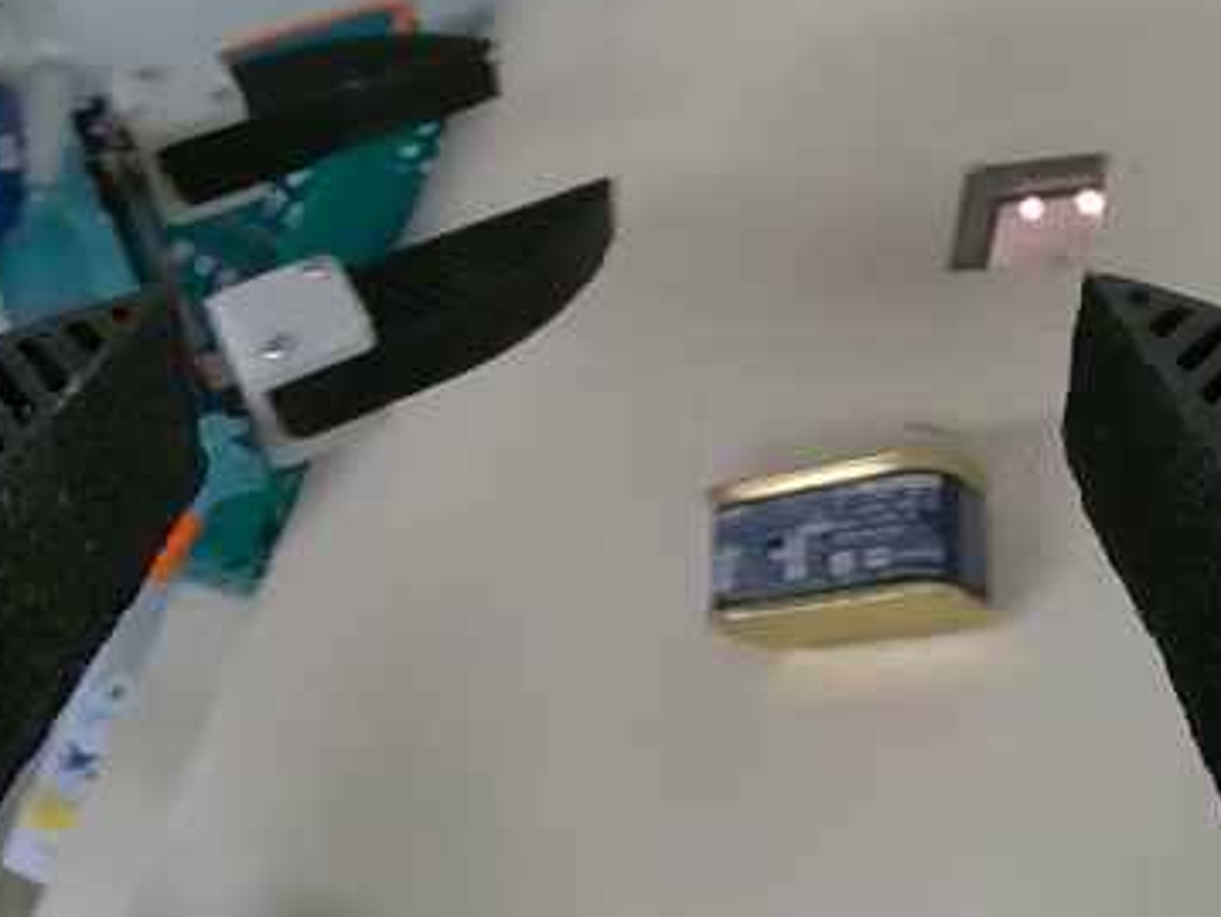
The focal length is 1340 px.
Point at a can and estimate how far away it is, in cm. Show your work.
Pixel: (850, 553)
Edge pixels: (712, 564), (983, 536)
Span in pixels = sqrt((983 - 712)**2 + (564 - 536)**2) = 272 px
Real span ~ 9.6 cm
Depth = focal length * real span / span in pixels = 1340 * 9.6 / 272 = 47.3 cm
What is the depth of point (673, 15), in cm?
72.8
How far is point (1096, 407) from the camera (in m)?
0.116
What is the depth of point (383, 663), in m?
0.624
